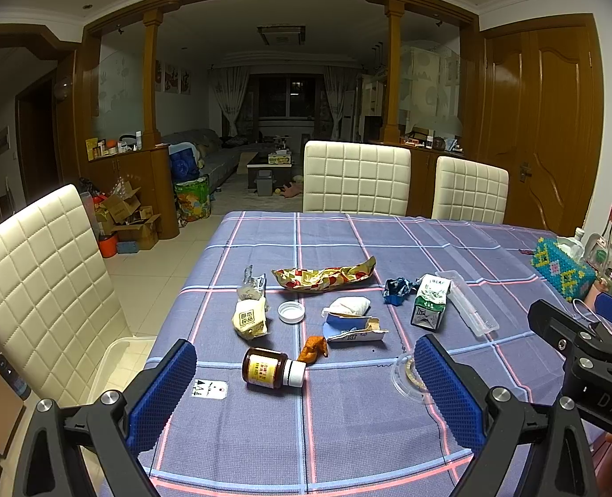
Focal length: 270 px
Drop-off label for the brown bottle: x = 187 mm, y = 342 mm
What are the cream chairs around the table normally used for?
They are normally used for sitting on.
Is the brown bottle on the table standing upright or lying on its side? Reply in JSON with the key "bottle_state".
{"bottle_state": "lying on its side"}
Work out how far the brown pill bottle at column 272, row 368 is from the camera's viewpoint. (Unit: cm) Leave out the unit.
27.5
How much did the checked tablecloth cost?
Can't tell from the photo.
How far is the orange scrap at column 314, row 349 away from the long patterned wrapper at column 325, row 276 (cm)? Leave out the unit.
15.2
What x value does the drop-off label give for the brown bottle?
The label gives an x value of 187 mm.
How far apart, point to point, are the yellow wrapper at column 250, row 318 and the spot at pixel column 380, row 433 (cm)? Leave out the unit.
22.3
